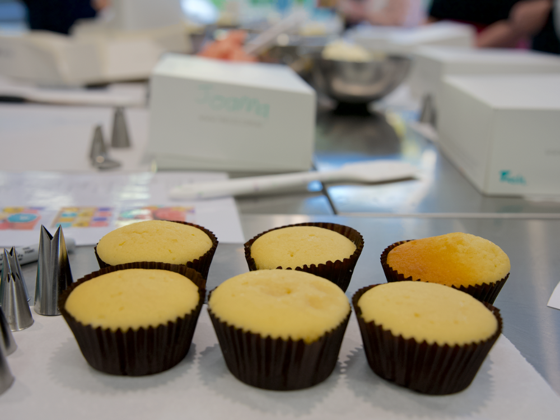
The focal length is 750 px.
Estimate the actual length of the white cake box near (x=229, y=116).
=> 147 mm.
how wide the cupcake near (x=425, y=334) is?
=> 75 mm.
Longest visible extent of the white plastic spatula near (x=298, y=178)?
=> 210 mm.
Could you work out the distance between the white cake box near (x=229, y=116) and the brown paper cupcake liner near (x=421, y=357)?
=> 329 mm.
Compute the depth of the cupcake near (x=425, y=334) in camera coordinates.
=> 411 mm.
